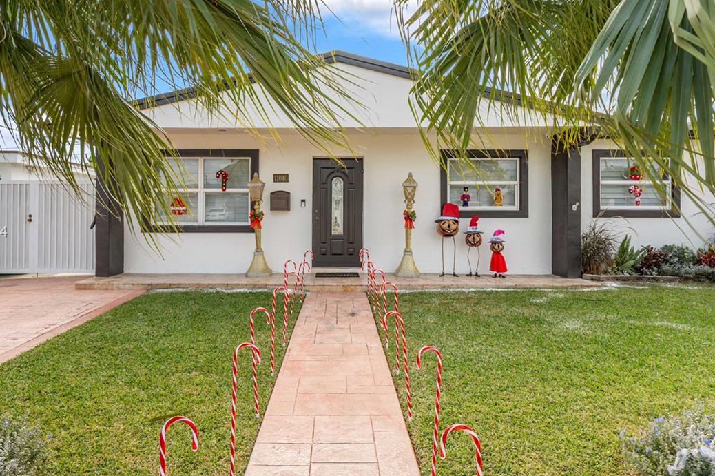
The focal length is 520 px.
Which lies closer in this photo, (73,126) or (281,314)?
(73,126)

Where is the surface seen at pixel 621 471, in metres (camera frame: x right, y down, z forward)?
(1.58, 1.40, 3.18)

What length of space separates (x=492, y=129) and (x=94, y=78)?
336 inches

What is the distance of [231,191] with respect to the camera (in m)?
10.9

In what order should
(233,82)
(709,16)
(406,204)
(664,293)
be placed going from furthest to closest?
(406,204)
(664,293)
(233,82)
(709,16)

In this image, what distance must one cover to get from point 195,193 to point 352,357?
6668 millimetres

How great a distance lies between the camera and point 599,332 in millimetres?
6519

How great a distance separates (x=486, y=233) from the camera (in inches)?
433

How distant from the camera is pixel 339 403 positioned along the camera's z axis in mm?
4203

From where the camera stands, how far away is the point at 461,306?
8.06 metres

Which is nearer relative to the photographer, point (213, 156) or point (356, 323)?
point (356, 323)

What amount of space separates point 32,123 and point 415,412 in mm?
3229

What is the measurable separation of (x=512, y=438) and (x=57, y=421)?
3.26m

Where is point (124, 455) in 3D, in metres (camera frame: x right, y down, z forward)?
(-1.50, 1.39, 3.27)

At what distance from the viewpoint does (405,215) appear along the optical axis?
10.6 m

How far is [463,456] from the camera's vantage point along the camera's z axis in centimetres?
333

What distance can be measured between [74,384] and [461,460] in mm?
3403

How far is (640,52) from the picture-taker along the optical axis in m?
1.27

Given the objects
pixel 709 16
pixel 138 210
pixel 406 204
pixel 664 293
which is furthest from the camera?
pixel 406 204

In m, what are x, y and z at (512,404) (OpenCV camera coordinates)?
(1.22, 1.32, 4.16)

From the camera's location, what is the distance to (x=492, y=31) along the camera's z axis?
2.56 meters

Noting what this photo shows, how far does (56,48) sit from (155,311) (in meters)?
5.66

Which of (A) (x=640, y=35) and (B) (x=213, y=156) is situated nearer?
(A) (x=640, y=35)
